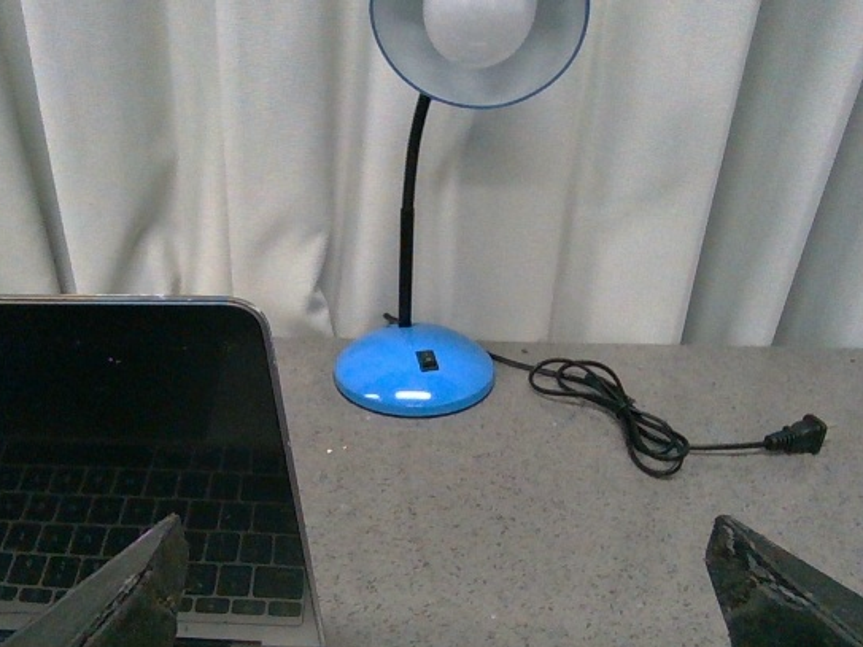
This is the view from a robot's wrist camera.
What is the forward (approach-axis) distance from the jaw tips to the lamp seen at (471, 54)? 31.9cm or so.
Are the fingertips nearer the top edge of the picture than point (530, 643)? Yes.
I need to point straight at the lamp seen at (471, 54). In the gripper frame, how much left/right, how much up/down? Go 4.0cm right and 5.6cm up.
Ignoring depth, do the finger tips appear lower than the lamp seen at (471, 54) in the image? Yes.
